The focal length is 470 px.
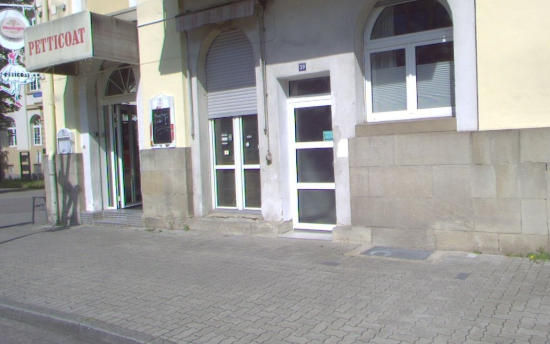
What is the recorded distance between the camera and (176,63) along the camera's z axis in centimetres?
889

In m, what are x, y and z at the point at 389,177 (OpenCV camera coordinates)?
(1.59, 0.08, 6.34)

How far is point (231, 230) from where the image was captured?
8.20 m

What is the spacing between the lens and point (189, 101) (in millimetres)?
8865

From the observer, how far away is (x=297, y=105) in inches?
306

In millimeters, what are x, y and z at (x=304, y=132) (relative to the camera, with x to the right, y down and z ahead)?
(535, -668, 8305)

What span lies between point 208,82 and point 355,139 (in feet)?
11.3

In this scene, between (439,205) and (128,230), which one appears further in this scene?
(128,230)

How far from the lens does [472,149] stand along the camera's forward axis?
18.4 ft

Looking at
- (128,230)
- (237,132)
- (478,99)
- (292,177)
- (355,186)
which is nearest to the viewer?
(478,99)

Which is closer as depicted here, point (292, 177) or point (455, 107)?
point (455, 107)

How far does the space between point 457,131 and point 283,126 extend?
2.95 m

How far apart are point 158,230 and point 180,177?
1046 mm

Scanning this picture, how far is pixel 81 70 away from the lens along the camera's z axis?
10.7 m

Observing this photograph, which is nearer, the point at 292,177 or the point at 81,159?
the point at 292,177

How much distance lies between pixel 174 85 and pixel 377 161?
14.4ft

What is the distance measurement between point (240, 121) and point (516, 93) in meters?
4.72

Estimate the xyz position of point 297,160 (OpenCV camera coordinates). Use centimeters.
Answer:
(40, -19, 789)

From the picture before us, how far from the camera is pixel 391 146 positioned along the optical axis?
6.30m

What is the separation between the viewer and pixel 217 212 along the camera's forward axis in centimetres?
892

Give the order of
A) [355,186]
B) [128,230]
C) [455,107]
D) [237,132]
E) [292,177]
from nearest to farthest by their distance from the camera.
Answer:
[455,107], [355,186], [292,177], [237,132], [128,230]

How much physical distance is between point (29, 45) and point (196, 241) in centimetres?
531

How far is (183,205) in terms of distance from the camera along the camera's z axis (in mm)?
8876
